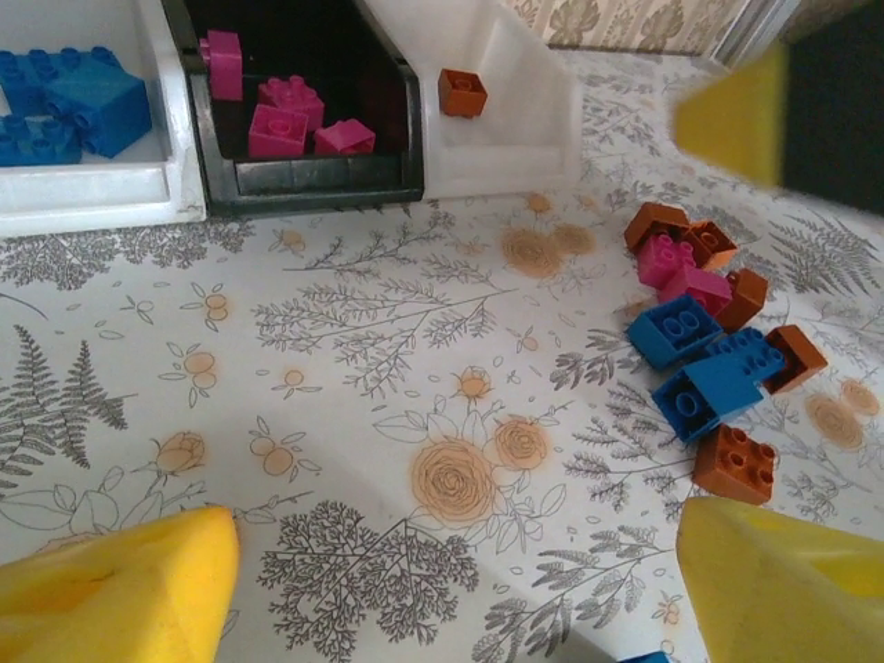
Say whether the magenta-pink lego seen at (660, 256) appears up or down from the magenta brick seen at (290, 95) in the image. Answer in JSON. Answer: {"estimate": "down"}
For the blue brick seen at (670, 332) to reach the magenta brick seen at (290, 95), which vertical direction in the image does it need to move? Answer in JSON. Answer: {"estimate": "up"}
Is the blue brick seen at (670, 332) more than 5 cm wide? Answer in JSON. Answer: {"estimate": false}
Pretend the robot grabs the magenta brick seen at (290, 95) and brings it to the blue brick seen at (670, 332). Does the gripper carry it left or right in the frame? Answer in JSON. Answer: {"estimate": "right"}
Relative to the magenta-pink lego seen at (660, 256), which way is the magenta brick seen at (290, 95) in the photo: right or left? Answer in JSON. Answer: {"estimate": "left"}
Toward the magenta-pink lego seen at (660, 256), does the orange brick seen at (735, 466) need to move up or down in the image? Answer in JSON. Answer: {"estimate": "up"}
